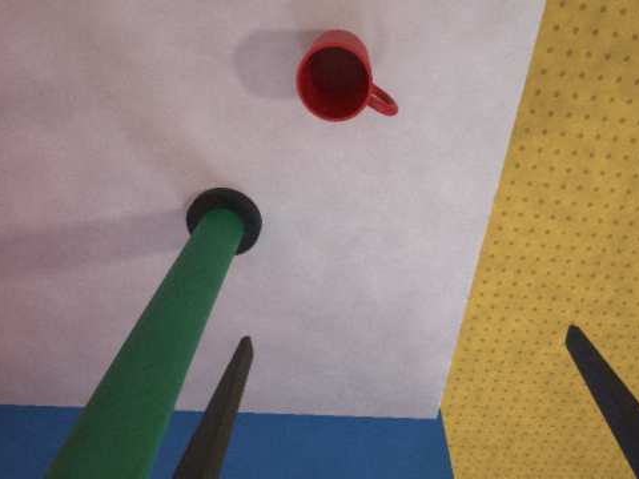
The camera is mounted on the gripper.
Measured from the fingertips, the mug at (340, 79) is 409 millimeters away.
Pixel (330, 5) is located 420 millimeters from the end effector's fingertips.
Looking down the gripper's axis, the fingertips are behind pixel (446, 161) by 414 millimeters.
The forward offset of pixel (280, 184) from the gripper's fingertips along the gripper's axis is 410 millimeters.
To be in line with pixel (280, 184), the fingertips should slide 119 millimeters left.
